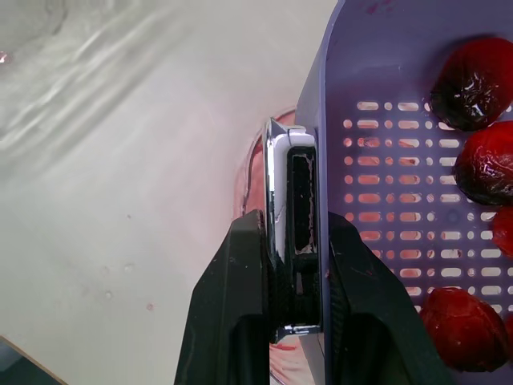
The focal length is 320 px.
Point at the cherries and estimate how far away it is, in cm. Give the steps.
Position in the image: (473, 72)
Endpoints: (470, 40), (470, 131)
Size in pixels = 131 − 40 = 91 px
True size ≈ 3.5 cm
Depth = focal length × true size ÷ size in pixels = 320 × 3.5 ÷ 91 = 12.3 cm
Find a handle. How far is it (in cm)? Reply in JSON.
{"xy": [292, 184], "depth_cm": 7.0}
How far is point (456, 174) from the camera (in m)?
0.138
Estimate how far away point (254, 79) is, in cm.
24.5
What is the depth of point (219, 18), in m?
0.242
